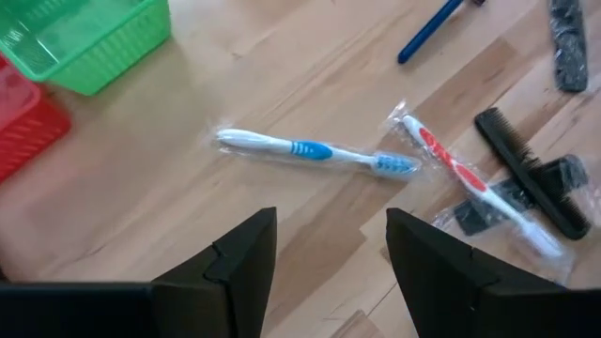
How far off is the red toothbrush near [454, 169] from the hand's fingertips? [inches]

About 7.3 in from the red toothbrush near [454, 169].

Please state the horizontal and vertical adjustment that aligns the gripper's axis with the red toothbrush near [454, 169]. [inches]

It's 4.6 in to the right and 1.1 in down.

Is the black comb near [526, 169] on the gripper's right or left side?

The answer is right.

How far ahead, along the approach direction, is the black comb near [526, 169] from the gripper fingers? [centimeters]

About 14.8 cm, forward only.

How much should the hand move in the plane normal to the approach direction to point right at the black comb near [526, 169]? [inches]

In gripper coordinates, pointing the fingers straight at the black comb near [526, 169] calls for a shift of 7.2 in to the right and 1.2 in down.

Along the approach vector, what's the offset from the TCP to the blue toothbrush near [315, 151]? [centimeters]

About 13.7 cm, forward only.

